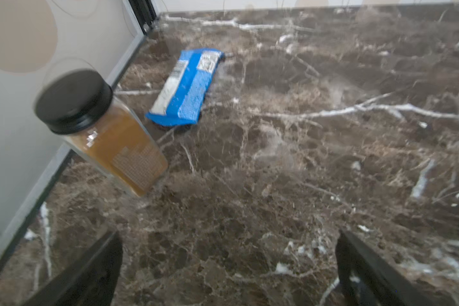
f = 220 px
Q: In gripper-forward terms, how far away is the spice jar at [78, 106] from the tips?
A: 5.6 centimeters from the fingertips.
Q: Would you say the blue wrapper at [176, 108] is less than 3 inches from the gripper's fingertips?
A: No
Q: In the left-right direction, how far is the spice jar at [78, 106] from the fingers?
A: It's 8.9 centimeters left.
